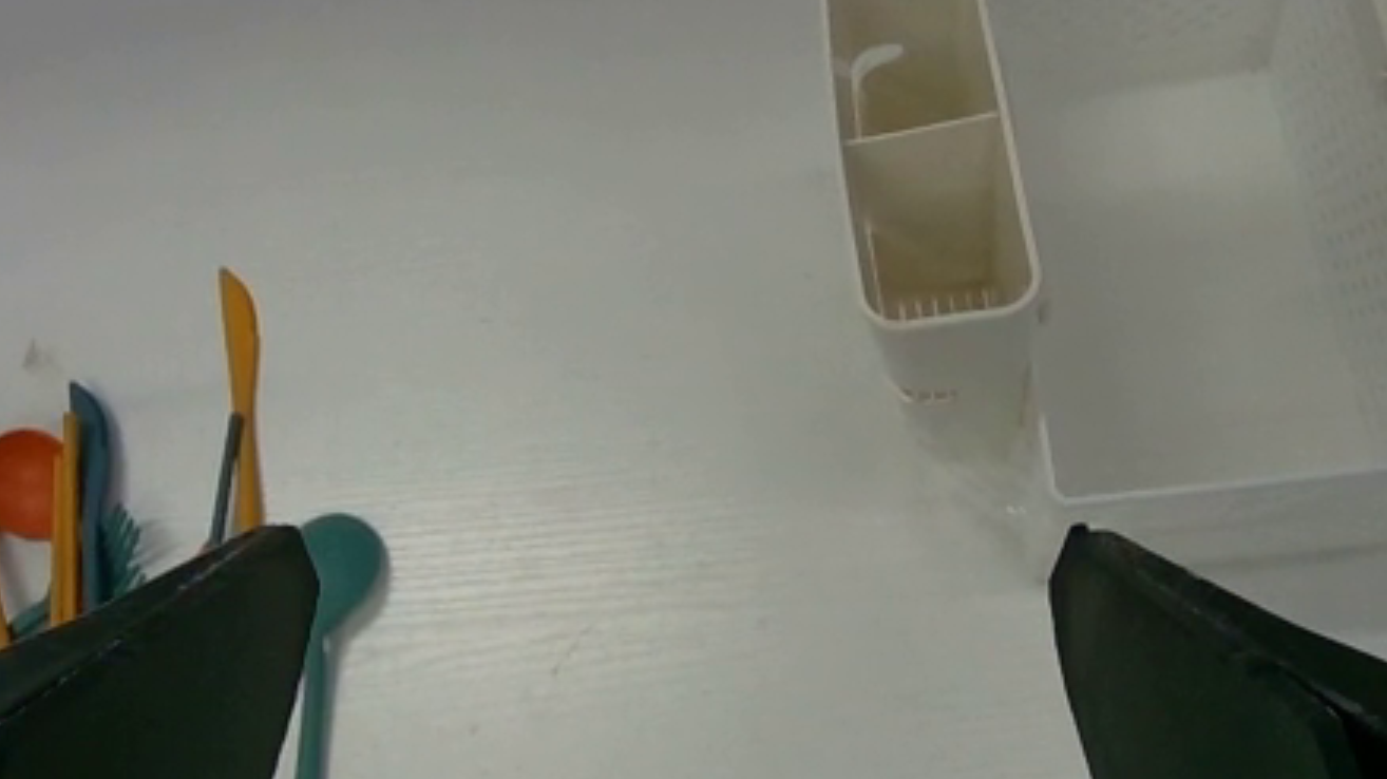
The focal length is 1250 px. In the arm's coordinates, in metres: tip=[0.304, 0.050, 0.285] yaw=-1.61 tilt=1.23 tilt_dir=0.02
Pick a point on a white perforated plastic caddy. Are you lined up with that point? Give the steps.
White perforated plastic caddy: at (1223, 261)
Where the gripper would land if lowered vertically: (847, 756)
Error right in the image: about 0.141 m
Error up in the image: about 0.165 m
Image right, in the arm's axes = (cos(yaw), sin(yaw)) = (cos(-1.61), sin(-1.61)) = (-0.039, -0.999)
Image up, in the arm's axes = (-sin(yaw), cos(yaw)) = (0.999, -0.039)
Move = error right * image right + error up * image up = 0.141 * (-0.039, -0.999) + 0.165 * (0.999, -0.039) = (0.159, -0.147) m
Target = tip + move = (0.304, 0.050) + (0.159, -0.147) = (0.463, -0.097) m
Distance to move = sqrt(0.159^2 + (-0.147)^2) = 0.217 m
Lined up (within 0.02 m)? 0.217 >= 0.02, so no
